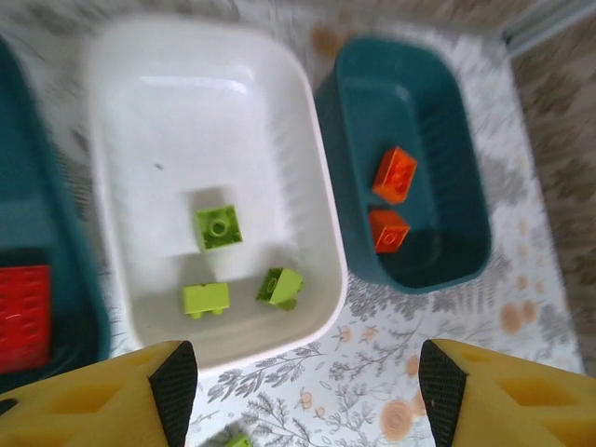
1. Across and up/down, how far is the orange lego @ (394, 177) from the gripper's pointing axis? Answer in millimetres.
95 mm to the right, 51 mm down
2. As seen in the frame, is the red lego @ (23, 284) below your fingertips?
no
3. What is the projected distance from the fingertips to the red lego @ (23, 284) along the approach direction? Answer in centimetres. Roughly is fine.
12 cm
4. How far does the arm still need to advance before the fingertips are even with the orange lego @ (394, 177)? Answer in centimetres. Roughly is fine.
30 cm
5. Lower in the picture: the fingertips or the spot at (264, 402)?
the spot at (264, 402)
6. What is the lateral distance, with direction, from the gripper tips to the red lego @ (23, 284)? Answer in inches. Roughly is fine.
7 in to the left
